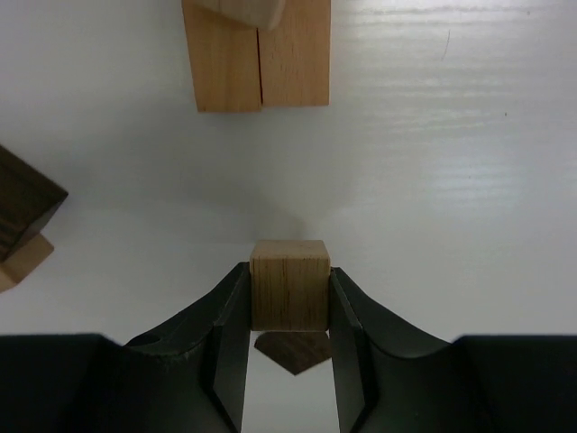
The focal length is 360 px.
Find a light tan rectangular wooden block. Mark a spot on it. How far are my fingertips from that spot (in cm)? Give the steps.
Where the fingertips would meet: at (288, 272), depth ≈ 14.9 cm
Light tan rectangular wooden block: at (289, 270), depth ≈ 12.9 cm
Forward = object depth - fingertip depth = 12.9 - 14.9 = -2.0 cm
Right of the fingertips ≈ 0.1 cm
Down from the fingertips ≈ -0.4 cm
Straight-line distance = √(forward² + right² + down²) = √((-2.0)² + 0.1² + (-0.4)²) = 2.0 cm
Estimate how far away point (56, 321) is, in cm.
21.5
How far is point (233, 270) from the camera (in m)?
0.129
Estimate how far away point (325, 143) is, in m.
0.152
